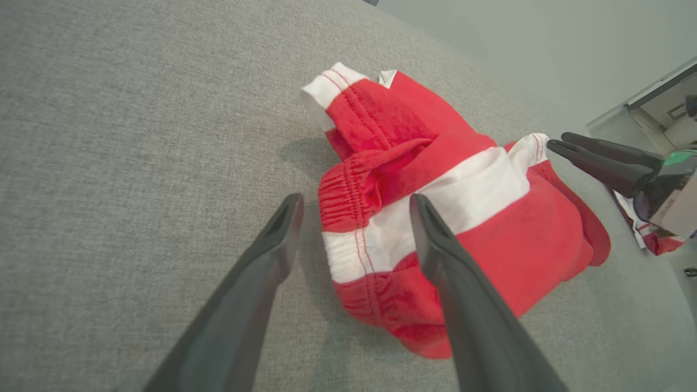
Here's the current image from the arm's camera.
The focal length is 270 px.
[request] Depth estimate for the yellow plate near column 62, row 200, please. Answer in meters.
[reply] no yellow plate in view
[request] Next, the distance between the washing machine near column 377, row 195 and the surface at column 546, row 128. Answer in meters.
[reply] washing machine not found
[request] Point to any garment, then give the depth in meters.
[reply] column 490, row 245, 0.121 meters
